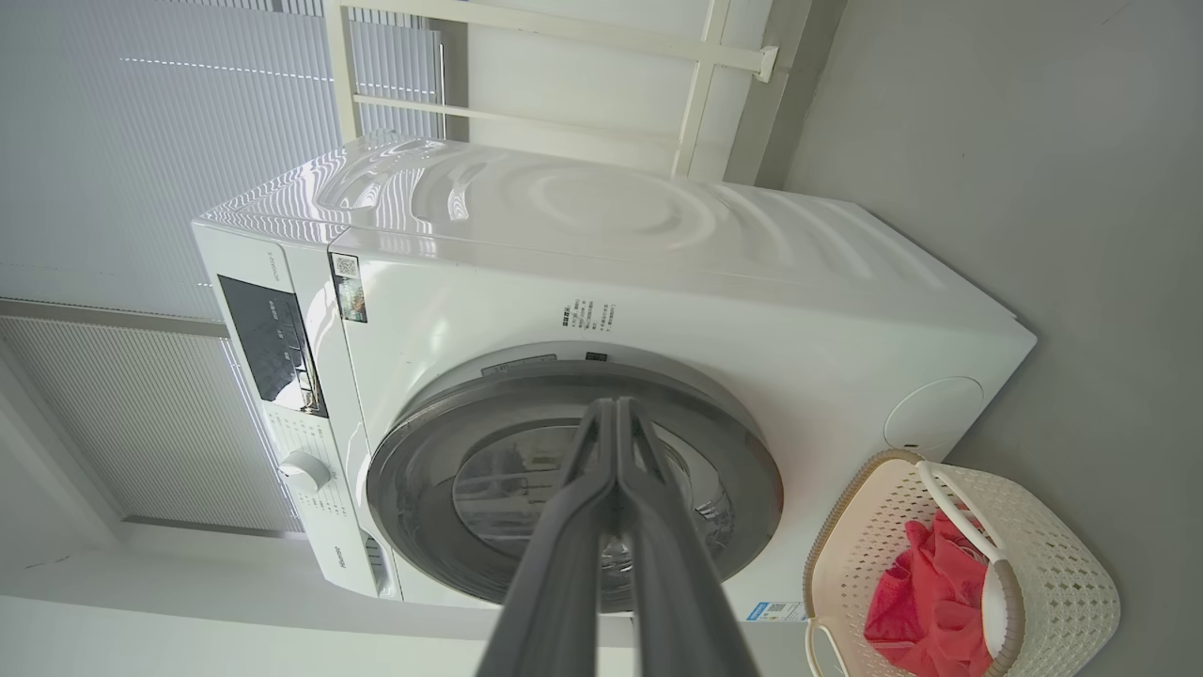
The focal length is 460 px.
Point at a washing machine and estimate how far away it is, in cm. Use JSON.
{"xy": [465, 285], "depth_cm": 42.0}
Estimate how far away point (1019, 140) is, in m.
0.551
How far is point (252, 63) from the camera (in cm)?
110.1
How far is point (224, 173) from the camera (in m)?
1.221
